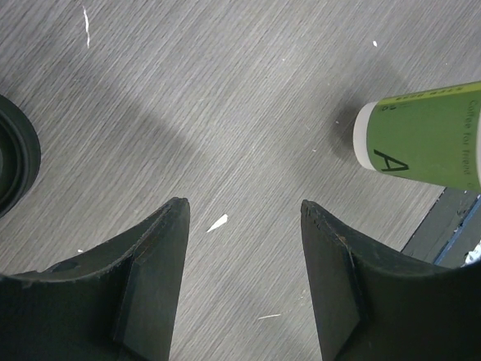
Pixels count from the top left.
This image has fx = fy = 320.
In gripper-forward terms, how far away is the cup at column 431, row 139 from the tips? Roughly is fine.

The remaining forward travel before the fingers are even with the cup at column 431, row 139 is 68mm.

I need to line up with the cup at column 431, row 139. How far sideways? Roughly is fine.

The left-right offset of the cup at column 431, row 139 with respect to the end effector is 125mm to the right.

